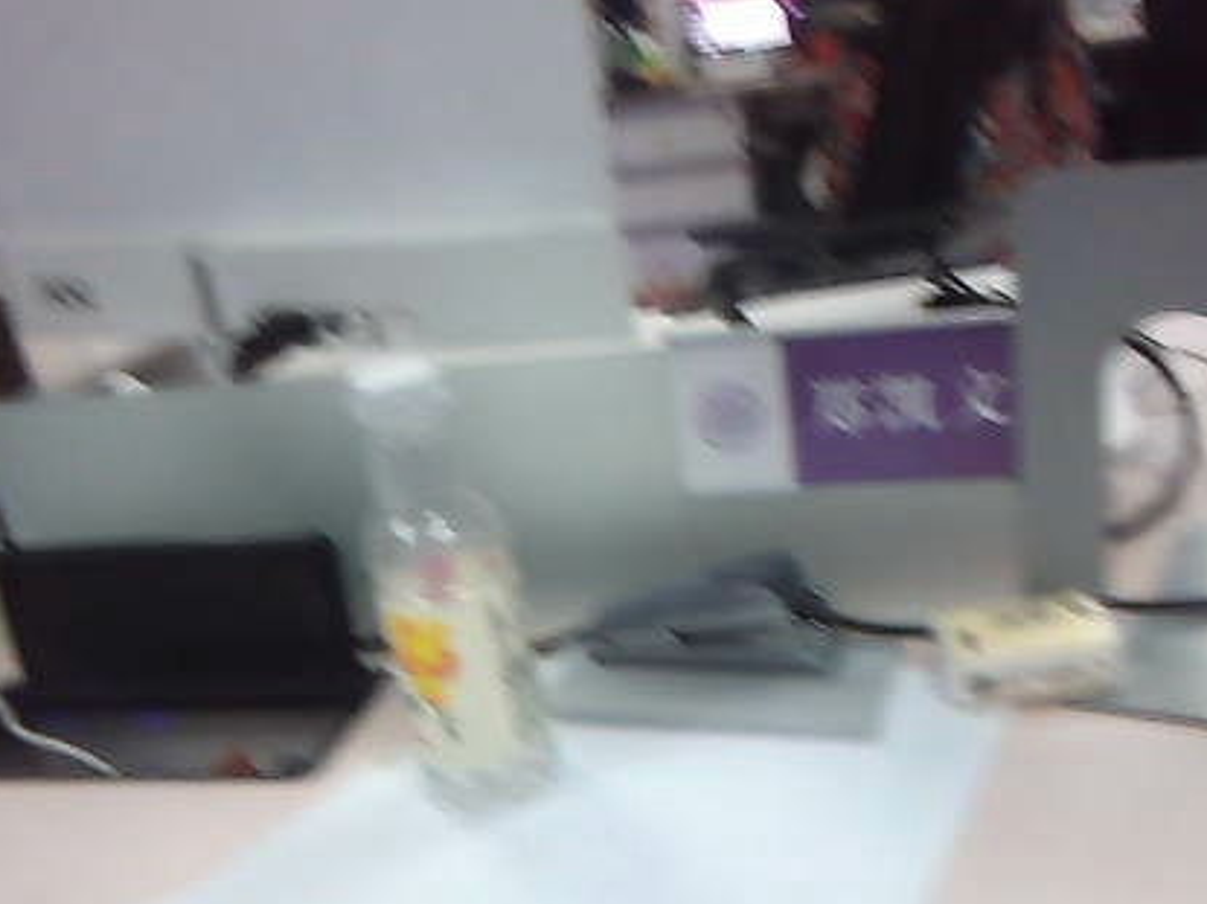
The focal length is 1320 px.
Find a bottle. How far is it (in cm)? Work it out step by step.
Position in the image: (443, 574)
Endpoints: (397, 354), (491, 801)
Apparent span = √((491 - 397)² + (801 - 354)²) = 457 px
Real span ≈ 20.8 cm
Distance from the camera = focal length × real span / apparent span = 1320 × 20.8 / 457 = 60.1 cm
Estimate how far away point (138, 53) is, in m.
0.878
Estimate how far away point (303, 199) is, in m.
0.871
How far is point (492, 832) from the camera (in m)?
0.604
